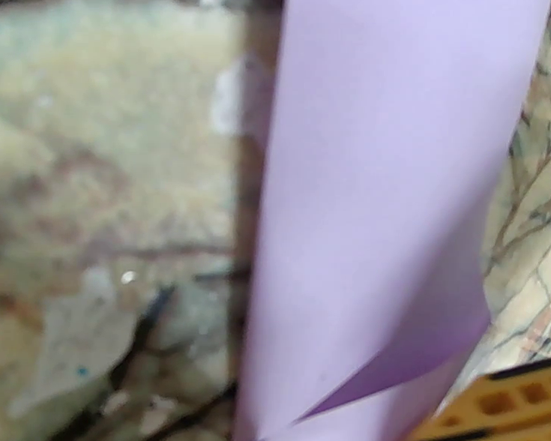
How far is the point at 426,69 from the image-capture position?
90 mm

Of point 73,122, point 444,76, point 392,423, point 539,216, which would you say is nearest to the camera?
point 73,122

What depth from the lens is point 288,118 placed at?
2.89 inches

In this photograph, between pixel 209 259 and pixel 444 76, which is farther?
pixel 444 76

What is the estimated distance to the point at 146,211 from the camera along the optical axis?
6.2 cm

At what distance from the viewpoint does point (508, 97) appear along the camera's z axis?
0.400 ft

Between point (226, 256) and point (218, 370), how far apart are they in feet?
0.06

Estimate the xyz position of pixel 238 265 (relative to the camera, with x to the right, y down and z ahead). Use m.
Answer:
(-0.006, 0.007, 0.076)

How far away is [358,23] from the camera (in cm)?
7.5

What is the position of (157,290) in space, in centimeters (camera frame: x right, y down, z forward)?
(-1.6, 0.9, 6.6)

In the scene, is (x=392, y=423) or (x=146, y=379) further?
(x=392, y=423)

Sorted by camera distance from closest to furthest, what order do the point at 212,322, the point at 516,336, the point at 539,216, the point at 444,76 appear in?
the point at 212,322 < the point at 444,76 < the point at 539,216 < the point at 516,336

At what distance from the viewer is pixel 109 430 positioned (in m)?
0.07

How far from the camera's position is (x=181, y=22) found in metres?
0.06

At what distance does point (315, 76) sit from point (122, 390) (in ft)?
0.18

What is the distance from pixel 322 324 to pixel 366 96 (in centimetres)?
4.2

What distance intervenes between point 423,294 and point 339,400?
33mm

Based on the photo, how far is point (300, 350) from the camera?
0.292ft

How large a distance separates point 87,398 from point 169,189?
31 mm

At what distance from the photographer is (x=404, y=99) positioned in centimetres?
8.8

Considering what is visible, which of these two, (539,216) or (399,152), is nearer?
(399,152)

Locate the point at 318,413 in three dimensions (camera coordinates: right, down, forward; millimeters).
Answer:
(9, 40, 99)
